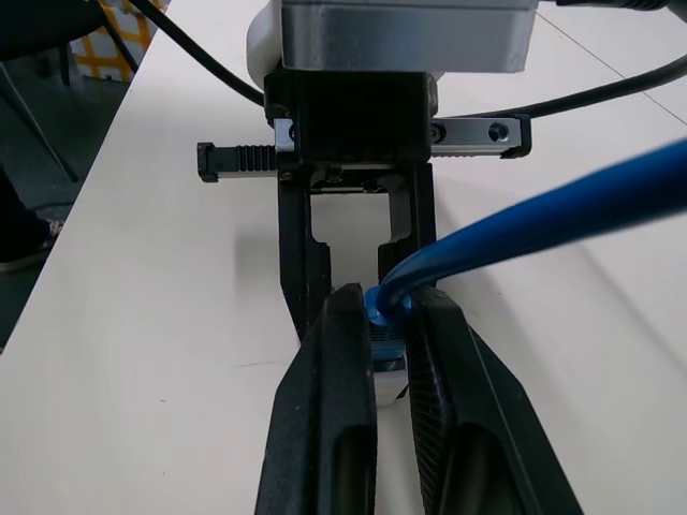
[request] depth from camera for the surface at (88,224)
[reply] around 186 mm
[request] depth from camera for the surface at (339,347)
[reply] around 71 mm
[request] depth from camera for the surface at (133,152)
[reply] around 221 mm
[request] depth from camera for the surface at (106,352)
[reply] around 148 mm
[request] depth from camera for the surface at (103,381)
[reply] around 141 mm
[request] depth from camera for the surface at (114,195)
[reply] around 199 mm
